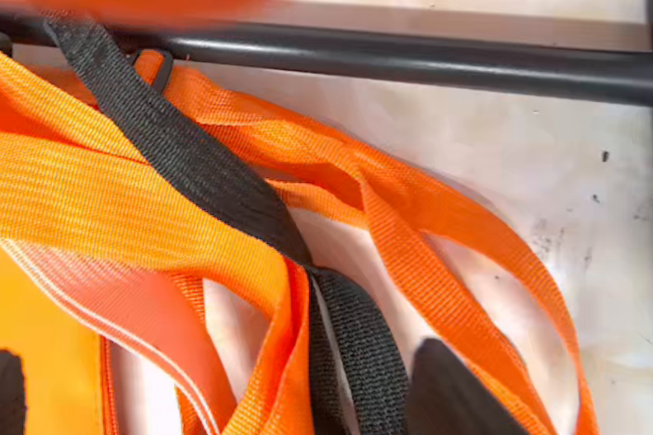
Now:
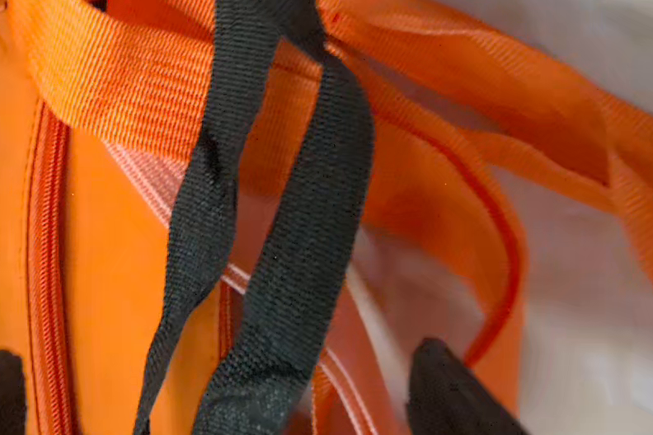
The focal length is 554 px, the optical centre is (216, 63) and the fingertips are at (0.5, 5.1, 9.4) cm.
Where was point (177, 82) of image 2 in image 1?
[29, 176]
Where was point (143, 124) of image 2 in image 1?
out of view
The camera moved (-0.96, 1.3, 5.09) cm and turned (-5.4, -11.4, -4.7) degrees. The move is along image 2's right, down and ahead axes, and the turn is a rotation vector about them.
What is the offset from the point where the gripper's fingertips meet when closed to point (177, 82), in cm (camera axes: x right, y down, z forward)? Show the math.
Same point in image 1: (29, 176)
Lens distortion: small, but non-square pixels can throw off triangulation
Estimated depth ≈ 17.1 cm
Right of the camera = (x - centre x) * depth / focal length = (177 - 216) * 17.1 / 554 = -1.2 cm
Down from the camera = (y - centre y) * depth / focal length = (82 - 63) * 17.1 / 554 = 0.6 cm
Offset = (right, down, depth) - fingertips = (-1.2, 0.6, 17.1) - (0.5, 5.1, 9.4) = (-1.7, -4.5, 7.7) cm
Between the fingers? no
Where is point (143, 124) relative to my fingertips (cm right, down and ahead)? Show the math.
Same point in image 1: out of view, so can't triangulate
Estimated depth ≈ 17.1 cm
Right of the camera = (x - centre x) * depth / focal length = (143 - 216) * 17.1 / 554 = -2.3 cm
Down from the camera = (y - centre y) * depth / focal length = (124 - 63) * 17.1 / 554 = 1.9 cm
Offset = (right, down, depth) - fingertips = (-2.3, 1.9, 17.1) - (0.5, 5.1, 9.4) = (-2.8, -3.2, 7.7) cm
Between the fingers? no
